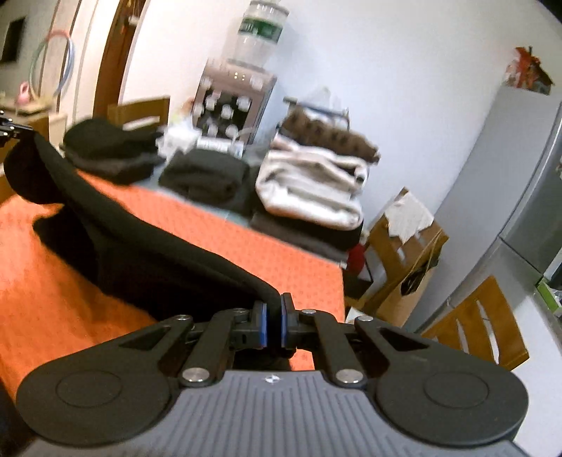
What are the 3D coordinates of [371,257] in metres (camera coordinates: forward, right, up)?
(1.234, 0.482, -0.108)

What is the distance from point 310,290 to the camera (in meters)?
0.523

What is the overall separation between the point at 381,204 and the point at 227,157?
949 mm

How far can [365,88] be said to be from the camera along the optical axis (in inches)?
39.89

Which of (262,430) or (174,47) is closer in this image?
(262,430)

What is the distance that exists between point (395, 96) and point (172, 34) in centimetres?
112.9

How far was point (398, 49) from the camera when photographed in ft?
2.882

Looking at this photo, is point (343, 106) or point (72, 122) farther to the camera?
point (72, 122)

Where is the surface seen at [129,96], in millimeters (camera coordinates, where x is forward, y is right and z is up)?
(1120, -793, 762)

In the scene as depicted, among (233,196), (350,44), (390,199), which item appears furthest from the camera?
(390,199)

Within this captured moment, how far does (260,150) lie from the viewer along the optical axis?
108.5cm

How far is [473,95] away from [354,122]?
703 millimetres

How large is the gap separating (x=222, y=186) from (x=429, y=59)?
1.161 m

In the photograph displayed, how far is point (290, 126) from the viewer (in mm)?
541

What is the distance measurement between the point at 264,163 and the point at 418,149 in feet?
3.159

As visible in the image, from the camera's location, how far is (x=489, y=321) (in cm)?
64.8

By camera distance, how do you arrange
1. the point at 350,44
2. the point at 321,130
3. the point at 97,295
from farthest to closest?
the point at 350,44
the point at 321,130
the point at 97,295

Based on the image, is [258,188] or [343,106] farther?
[343,106]

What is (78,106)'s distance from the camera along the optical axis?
1.949 m

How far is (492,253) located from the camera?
79.0cm

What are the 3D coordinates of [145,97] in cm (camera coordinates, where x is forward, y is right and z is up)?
(111.8, -67.6, 73.3)

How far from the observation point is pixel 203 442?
35 millimetres

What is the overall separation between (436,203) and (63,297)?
158.1 centimetres
